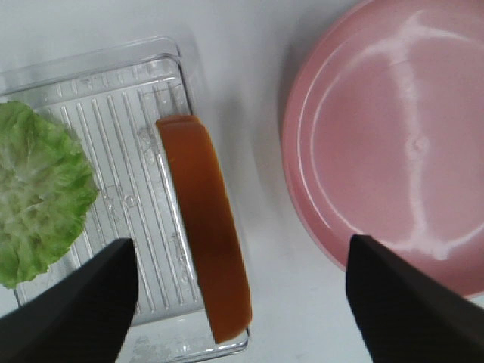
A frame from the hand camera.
Are you pointing at the plate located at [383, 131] closely enough that the miss is under 5 cm?
1: Yes 2: No
-> 2
From the tips of the fingers, how far forward along the approach axis is the lettuce?
1: 13.6 cm 2: 25.2 cm 3: 46.7 cm
-> 1
left or right to line up w/ the lettuce?
1: right 2: left
-> 2
Along the tool's pointing axis, how far past the tip is the tray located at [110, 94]?
1: 7.1 cm 2: 10.8 cm 3: 16.5 cm
-> 3
How far left or right should I steer the arm to line up with the tray?
1: 9.0 cm to the left 2: 9.0 cm to the right
-> 1
